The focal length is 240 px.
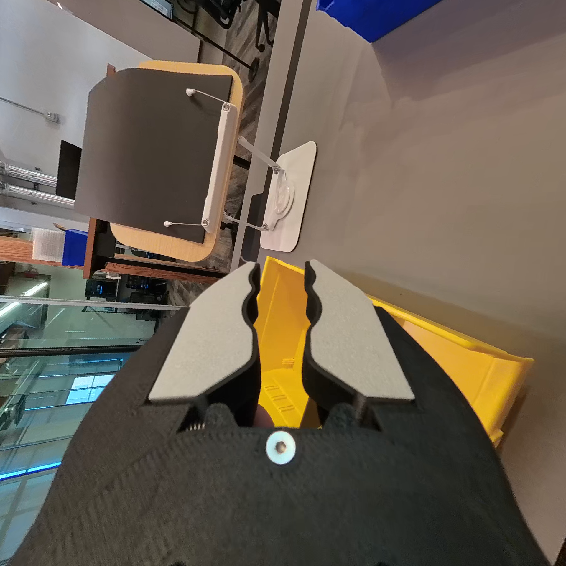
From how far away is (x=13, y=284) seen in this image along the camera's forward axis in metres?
4.676

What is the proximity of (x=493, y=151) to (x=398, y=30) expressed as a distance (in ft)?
0.850

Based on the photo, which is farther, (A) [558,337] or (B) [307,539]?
(A) [558,337]

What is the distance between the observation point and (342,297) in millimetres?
98

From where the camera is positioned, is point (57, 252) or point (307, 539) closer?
point (307, 539)

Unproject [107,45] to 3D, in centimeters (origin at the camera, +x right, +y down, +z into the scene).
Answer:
(-251.4, -339.8, 339.4)

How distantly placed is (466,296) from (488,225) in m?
0.071

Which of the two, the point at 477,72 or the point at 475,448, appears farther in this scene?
the point at 477,72

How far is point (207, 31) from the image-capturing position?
14.013 feet

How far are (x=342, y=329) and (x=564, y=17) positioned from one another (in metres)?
0.342

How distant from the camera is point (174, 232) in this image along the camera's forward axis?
0.448 metres

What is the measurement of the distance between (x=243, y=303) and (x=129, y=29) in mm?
5848

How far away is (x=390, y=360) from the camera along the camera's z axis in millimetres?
72

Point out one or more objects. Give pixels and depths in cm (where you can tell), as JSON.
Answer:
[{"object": "empty yellow bin", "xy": [444, 364]}, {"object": "white stand", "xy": [291, 196], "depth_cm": 50.8}, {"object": "black panel", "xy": [147, 153], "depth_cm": 45.3}, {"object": "blue bin", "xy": [373, 18], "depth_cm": 32.5}, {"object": "grey table", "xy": [444, 183], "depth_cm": 26.4}]

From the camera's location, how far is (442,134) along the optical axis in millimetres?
271

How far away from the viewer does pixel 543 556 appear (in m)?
0.040

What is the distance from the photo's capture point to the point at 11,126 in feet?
10.239

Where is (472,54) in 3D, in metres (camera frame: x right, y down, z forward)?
(0.203, -0.244, 0.254)
